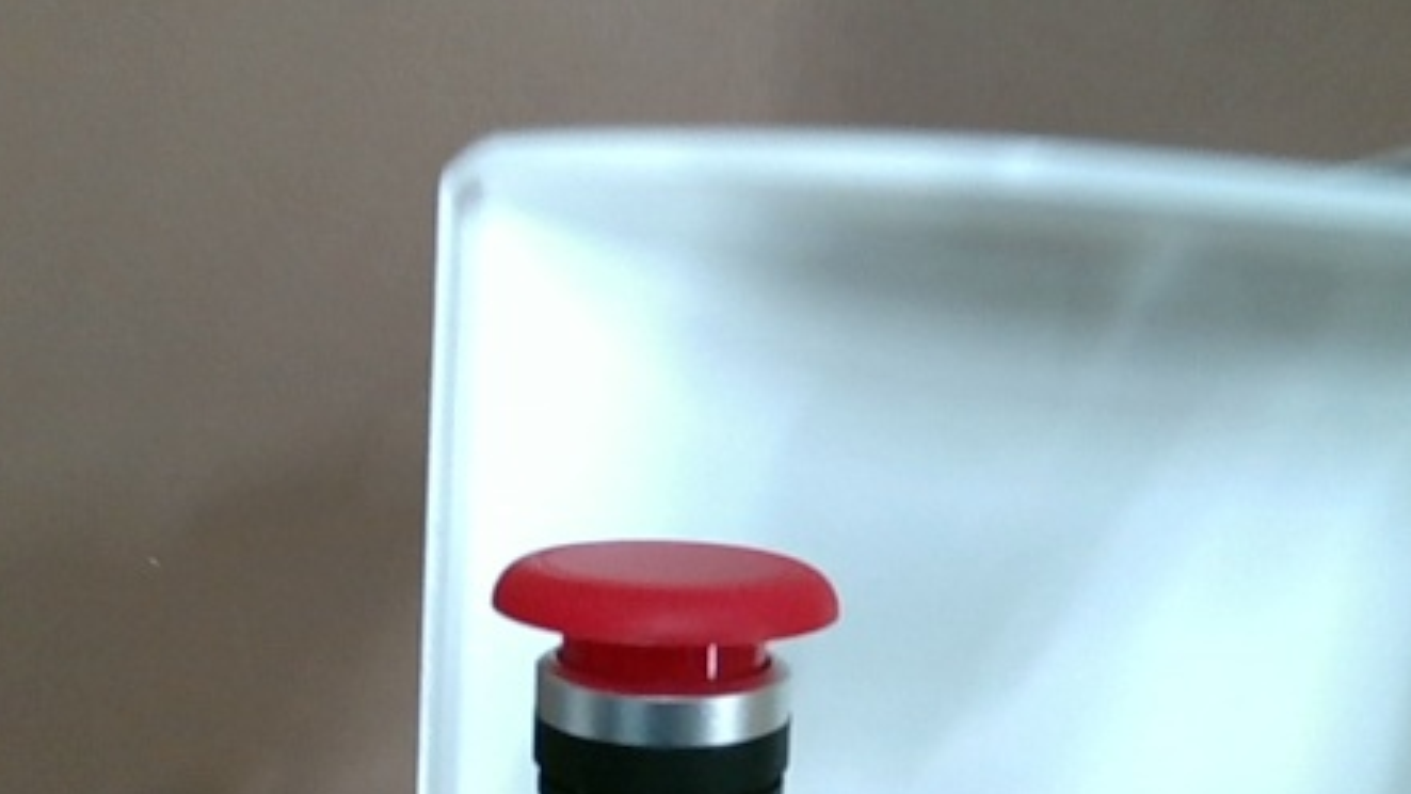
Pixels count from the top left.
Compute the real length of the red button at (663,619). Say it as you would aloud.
four centimetres
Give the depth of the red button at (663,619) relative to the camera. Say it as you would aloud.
thirteen centimetres
